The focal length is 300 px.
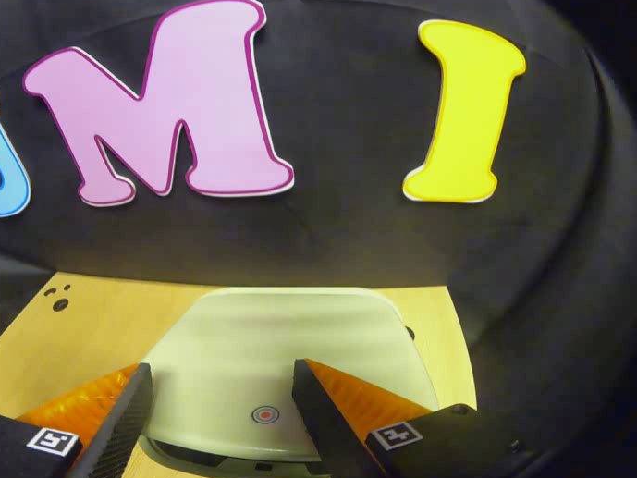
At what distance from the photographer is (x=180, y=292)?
0.635 m

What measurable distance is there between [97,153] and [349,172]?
35.8 cm

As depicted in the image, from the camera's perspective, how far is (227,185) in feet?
1.272

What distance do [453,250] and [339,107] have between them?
13.79 inches

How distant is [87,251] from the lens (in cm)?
50.9

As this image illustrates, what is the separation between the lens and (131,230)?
46.1 cm

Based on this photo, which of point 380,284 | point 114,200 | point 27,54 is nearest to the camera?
point 27,54

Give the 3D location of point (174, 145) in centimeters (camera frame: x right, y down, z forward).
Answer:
(-17.8, -14.0, 33.4)

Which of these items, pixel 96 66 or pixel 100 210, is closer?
pixel 96 66

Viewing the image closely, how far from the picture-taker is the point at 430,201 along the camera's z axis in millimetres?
420

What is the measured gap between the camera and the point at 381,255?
0.525 metres

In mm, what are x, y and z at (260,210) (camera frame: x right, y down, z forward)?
(-85, -48, 431)

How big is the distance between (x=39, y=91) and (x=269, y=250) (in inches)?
18.84

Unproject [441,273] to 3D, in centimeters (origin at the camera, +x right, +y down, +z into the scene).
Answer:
(26.0, 7.5, 57.6)

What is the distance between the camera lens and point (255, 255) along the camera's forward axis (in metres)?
0.523

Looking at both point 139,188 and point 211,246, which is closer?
point 139,188

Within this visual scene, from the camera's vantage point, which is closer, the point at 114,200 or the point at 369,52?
the point at 369,52

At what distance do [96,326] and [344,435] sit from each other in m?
0.721

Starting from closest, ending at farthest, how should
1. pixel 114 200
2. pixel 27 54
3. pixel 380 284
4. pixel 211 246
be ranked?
pixel 27 54 → pixel 114 200 → pixel 211 246 → pixel 380 284

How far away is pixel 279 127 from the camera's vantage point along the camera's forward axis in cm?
32.7

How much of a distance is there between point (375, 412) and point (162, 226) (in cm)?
47.3

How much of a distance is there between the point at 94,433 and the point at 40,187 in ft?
1.803

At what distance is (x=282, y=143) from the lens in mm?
345
